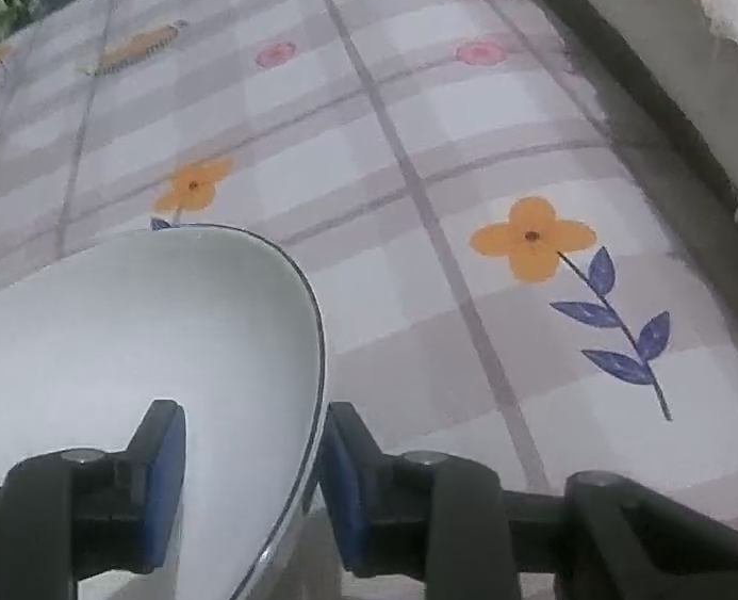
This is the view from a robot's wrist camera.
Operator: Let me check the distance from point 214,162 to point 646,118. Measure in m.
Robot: 0.177 m
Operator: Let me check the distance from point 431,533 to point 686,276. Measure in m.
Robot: 0.162 m
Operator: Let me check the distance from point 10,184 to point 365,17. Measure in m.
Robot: 0.207 m
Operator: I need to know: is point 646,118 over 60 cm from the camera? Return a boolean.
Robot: False
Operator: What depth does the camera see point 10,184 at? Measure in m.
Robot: 0.391 m
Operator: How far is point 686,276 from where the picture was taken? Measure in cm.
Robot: 21.7 cm
